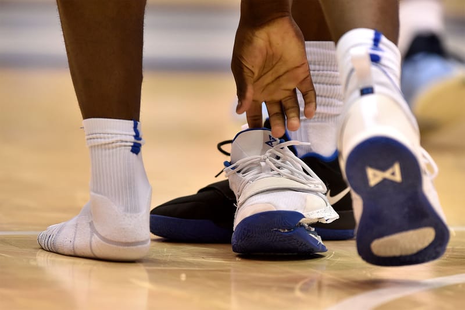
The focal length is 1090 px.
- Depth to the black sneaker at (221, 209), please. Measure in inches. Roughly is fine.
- 71 in
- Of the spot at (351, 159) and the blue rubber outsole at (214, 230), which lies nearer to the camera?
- the spot at (351, 159)
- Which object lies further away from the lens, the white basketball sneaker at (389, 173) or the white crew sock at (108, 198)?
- the white crew sock
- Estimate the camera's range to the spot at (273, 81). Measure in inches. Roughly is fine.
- 69 in
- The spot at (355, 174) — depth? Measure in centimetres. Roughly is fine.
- 132 cm
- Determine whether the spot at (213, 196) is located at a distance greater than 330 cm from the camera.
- no
